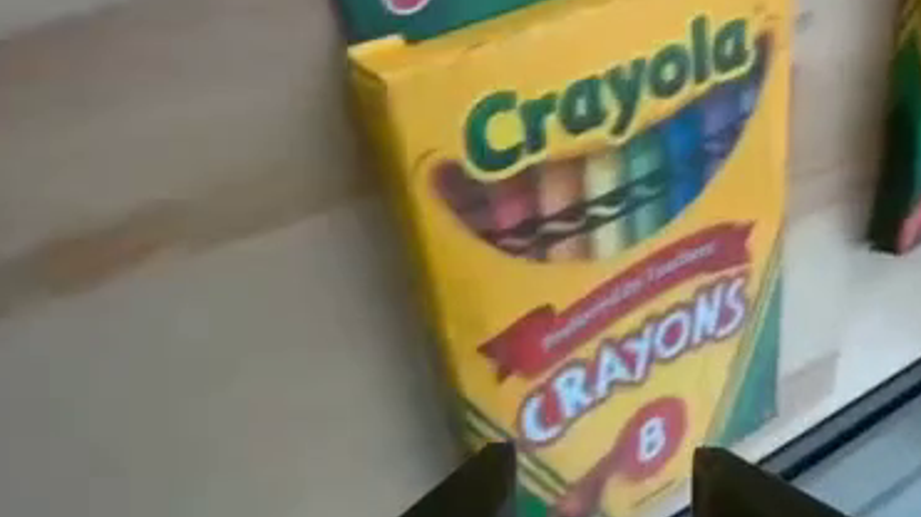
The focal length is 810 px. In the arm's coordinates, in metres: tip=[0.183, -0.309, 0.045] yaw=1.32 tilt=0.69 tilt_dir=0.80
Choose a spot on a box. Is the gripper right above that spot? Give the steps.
Box: at (587, 254)
Spot straight below the gripper: (512, 385)
Gap right in the picture ≈ 0.015 m
Gap up in the picture ≈ 0.017 m
Picture right, in the arm's axes = (cos(yaw), sin(yaw)) = (cos(1.32), sin(1.32)) = (0.248, 0.969)
Picture up, in the arm's axes = (-sin(yaw), cos(yaw)) = (-0.969, 0.248)
Move = gap right · picture right + gap up · picture up = 0.015 · (0.248, 0.969) + 0.017 · (-0.969, 0.248) = (-0.013, 0.019) m
Target = tip + move = (0.183, -0.309) + (-0.013, 0.019) = (0.170, -0.290) m
Distance to move = √((-0.013)² + 0.019²) = 0.023 m
Lined up (within 0.02 m)? 0.023 ≥ 0.02, so no
